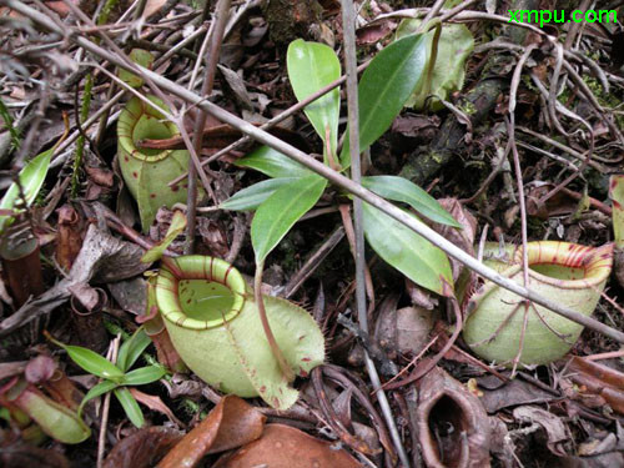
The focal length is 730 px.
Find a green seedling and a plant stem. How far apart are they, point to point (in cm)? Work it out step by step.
Green seedling: pixel (373, 125), depth: about 30.6 cm
Plant stem: pixel (267, 326), depth: about 27.8 cm
Gap in the image plane: about 9.1 cm
Depth gap = 30.6 - 27.8 = 2.8 cm
Straight-line distance = sqrt(gap in the image plane^2 + depth gap^2) = sqrt(9.1^2 + 2.8^2) = 9.5 cm
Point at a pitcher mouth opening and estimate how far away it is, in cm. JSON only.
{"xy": [567, 263], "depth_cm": 31.0}
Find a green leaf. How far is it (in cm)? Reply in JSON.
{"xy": [387, 89], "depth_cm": 30.3}
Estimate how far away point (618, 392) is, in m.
0.303
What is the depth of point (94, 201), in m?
0.331
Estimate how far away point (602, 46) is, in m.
0.392
